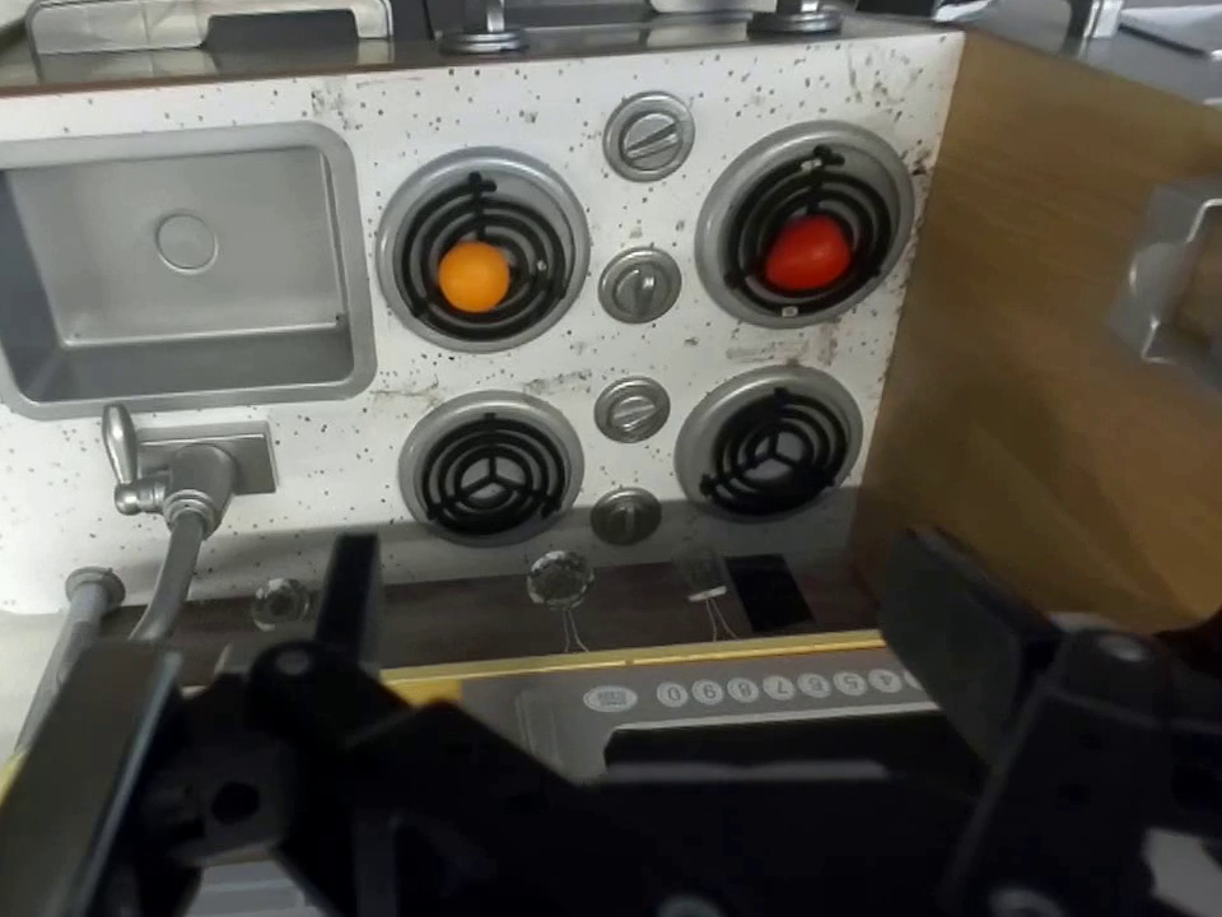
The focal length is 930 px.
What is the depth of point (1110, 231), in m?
0.433
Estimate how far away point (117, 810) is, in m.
0.087
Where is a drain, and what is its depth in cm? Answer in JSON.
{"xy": [187, 243], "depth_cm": 64.7}
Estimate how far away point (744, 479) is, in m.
0.682
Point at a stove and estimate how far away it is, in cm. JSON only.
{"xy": [494, 473], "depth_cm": 66.3}
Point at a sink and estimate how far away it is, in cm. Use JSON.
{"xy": [213, 305], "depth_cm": 67.3}
